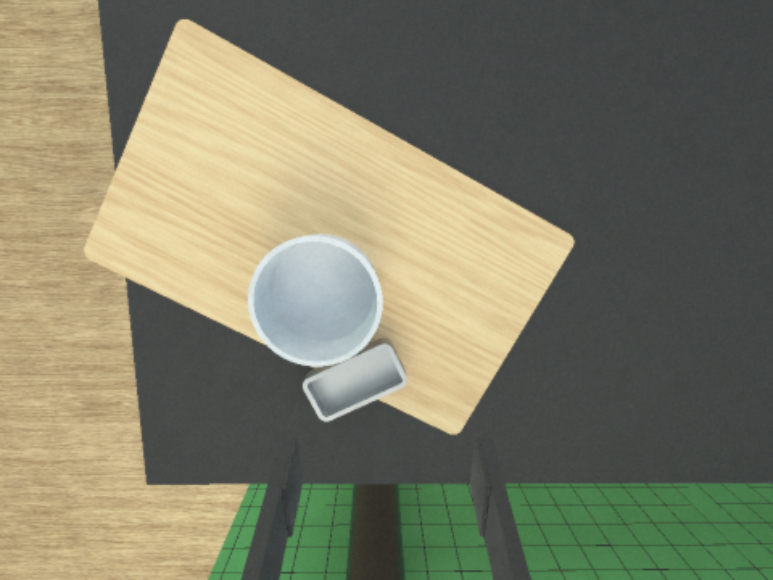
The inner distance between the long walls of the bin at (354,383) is 42 millimeters.
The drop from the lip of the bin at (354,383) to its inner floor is 16 millimeters.
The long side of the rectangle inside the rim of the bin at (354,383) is 91 millimeters.
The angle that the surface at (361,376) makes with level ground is 0 deg.
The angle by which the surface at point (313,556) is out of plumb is 0 deg.
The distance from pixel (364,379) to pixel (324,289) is 105 millimeters.
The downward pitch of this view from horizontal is 78 deg.
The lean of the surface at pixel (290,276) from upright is 90 deg.
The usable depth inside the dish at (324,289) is 53 millimeters.
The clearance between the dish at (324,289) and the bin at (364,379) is 13 millimeters.
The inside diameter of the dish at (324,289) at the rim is 112 millimeters.
